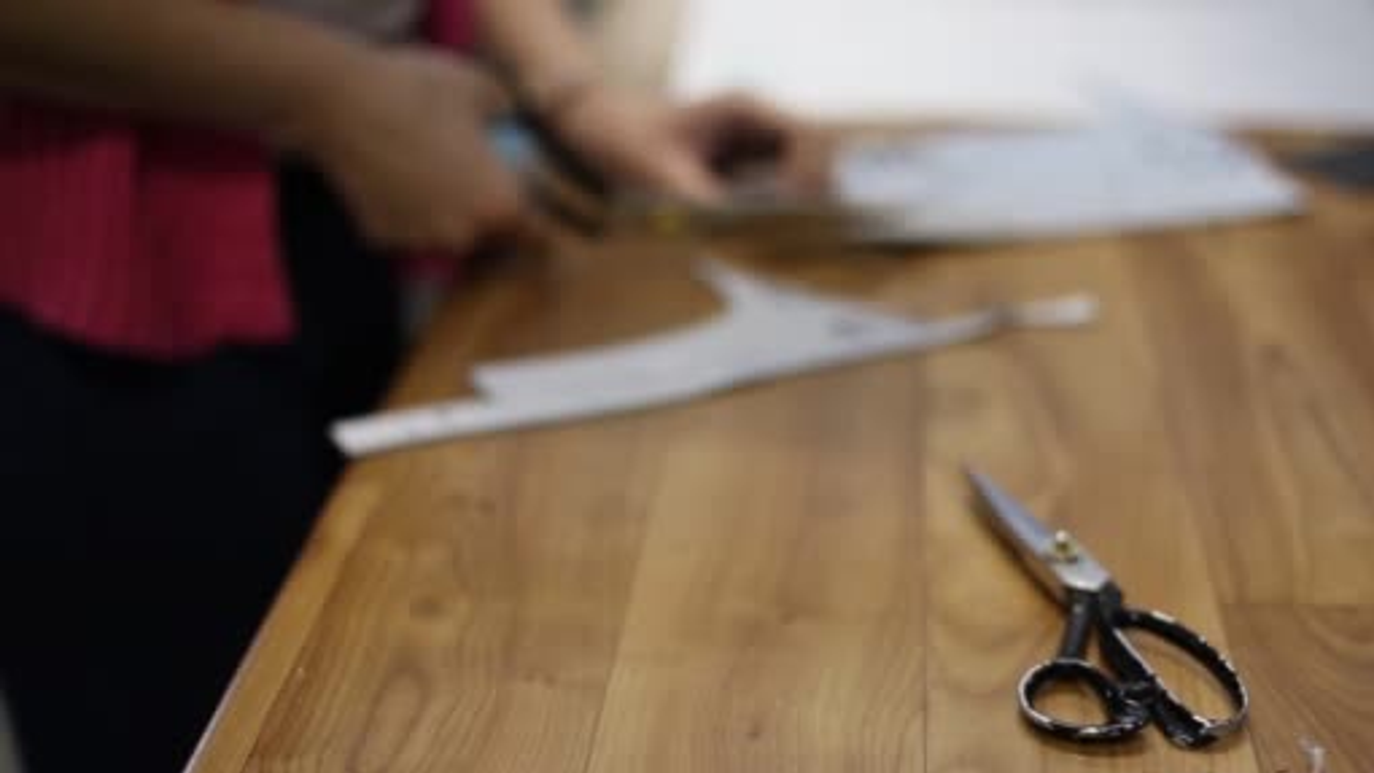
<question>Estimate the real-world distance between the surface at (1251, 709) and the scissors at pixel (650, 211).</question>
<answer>Roughly 0.64 m.</answer>
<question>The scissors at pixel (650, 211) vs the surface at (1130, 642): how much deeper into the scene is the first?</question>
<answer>Roughly 0.43 m.</answer>
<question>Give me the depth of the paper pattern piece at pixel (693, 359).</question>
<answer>Roughly 1.48 m.</answer>
